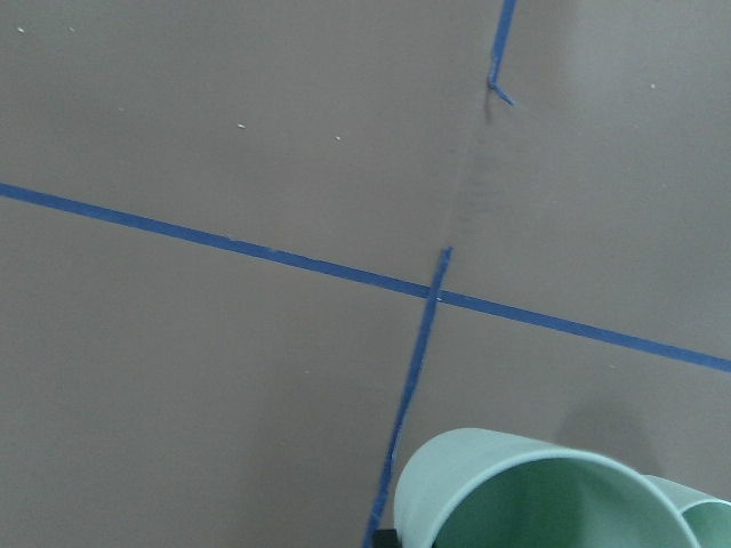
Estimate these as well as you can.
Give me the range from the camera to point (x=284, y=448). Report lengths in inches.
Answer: 16.2 inches
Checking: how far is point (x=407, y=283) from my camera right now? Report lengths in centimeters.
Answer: 42.1 centimeters
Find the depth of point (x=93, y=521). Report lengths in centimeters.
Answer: 40.3 centimeters
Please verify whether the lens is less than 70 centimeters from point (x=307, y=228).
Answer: Yes
